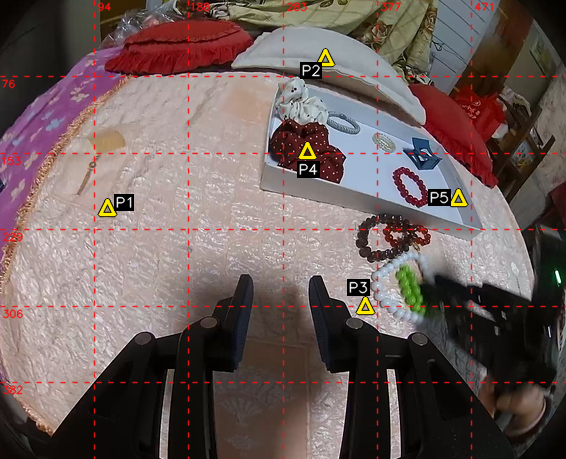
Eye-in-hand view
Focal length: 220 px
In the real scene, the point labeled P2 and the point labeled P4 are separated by 28.8 cm, point to point.
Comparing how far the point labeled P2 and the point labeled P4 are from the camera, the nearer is the point labeled P4.
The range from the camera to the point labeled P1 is 15.7 cm.
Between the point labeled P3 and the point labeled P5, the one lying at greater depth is the point labeled P5.
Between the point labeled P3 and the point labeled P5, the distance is 29.3 cm.
